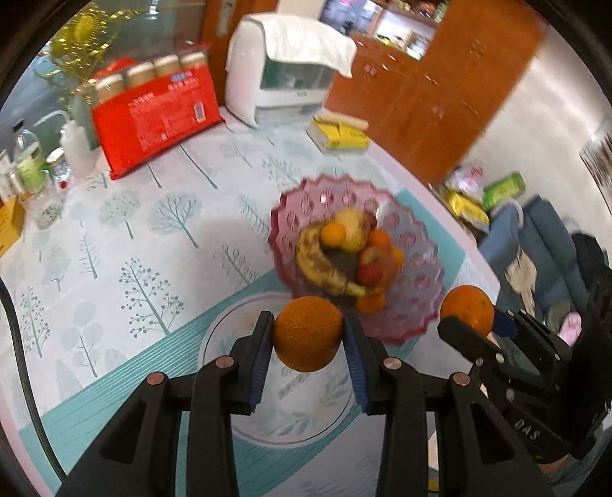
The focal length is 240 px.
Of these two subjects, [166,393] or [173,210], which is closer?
[166,393]

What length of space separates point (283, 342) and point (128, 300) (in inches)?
10.55

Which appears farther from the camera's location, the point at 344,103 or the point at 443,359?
the point at 344,103

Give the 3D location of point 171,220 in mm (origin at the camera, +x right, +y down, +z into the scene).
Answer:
(-211, -62, 328)

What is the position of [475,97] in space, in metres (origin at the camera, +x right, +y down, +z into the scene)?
(1.208, -1.143, 1.022)

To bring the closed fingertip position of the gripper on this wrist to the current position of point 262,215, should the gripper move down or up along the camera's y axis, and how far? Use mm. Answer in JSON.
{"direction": "up", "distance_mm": 107}

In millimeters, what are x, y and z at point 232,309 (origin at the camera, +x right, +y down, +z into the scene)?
(-93, 65, 290)

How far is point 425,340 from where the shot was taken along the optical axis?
342 mm

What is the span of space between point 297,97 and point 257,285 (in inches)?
18.14

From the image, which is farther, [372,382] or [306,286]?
[306,286]

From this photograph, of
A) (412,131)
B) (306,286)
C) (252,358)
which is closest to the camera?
(252,358)

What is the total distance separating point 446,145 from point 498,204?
632 mm

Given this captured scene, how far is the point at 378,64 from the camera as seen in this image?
1.413 meters

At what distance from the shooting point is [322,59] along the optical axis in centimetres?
38.8

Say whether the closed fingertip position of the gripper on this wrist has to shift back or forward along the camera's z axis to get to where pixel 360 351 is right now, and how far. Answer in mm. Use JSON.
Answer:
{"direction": "back", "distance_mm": 43}

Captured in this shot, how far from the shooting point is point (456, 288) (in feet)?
0.475

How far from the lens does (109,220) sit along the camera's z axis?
0.291m

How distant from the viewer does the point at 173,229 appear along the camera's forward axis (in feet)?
1.055

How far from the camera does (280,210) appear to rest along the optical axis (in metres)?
0.306

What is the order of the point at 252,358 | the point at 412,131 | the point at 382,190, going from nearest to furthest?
the point at 252,358 → the point at 382,190 → the point at 412,131

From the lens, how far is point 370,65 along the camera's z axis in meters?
1.464

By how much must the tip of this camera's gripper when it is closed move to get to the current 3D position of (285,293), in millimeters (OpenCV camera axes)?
(-27, 12, 192)

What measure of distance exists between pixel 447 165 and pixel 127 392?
2.089 meters

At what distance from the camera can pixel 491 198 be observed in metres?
1.398

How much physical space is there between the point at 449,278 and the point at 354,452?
1.260 feet

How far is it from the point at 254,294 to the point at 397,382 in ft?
0.854

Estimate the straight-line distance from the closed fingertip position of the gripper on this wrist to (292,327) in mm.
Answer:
26
